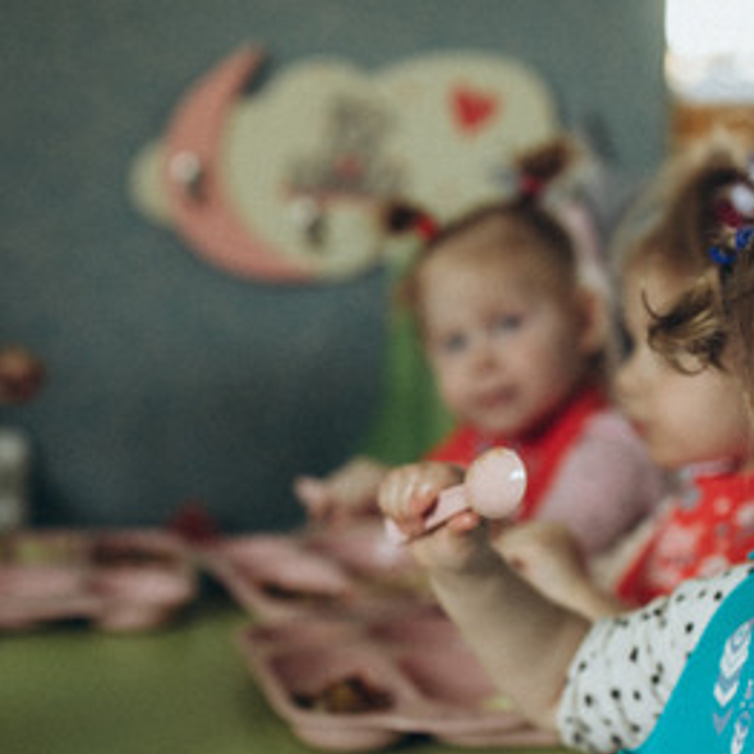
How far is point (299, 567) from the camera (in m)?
1.878
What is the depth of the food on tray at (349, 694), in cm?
135.0
